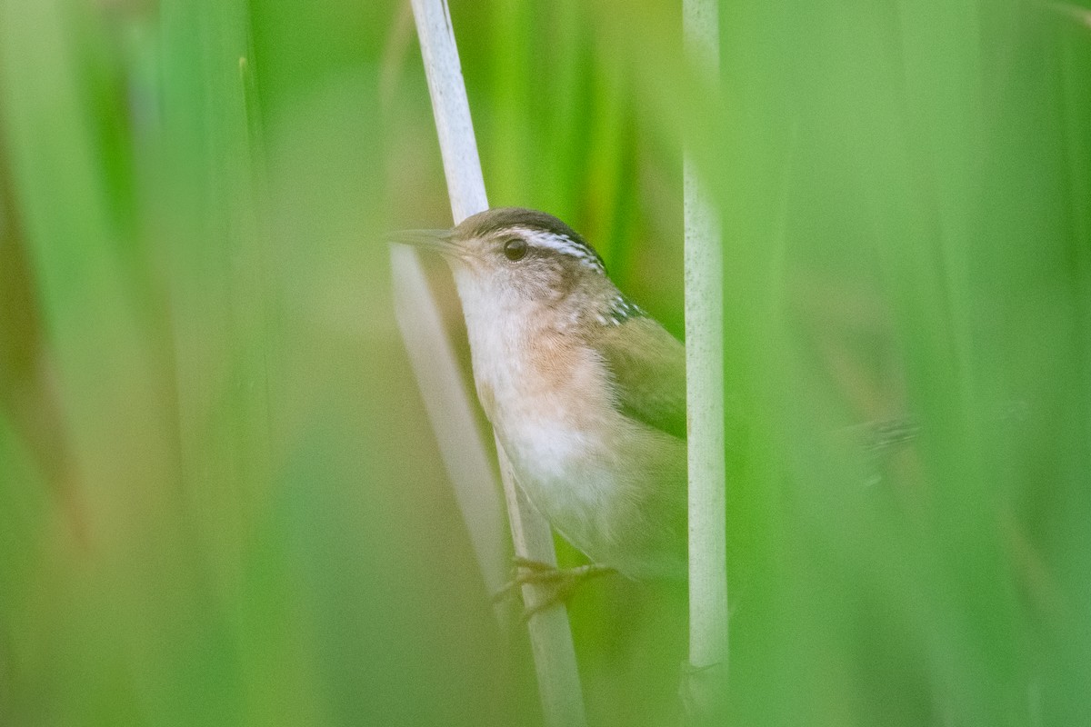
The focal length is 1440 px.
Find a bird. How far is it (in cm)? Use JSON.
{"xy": [575, 387], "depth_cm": 25.5}
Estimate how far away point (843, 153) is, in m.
0.18
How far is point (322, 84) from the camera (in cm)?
19.7
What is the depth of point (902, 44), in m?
0.17
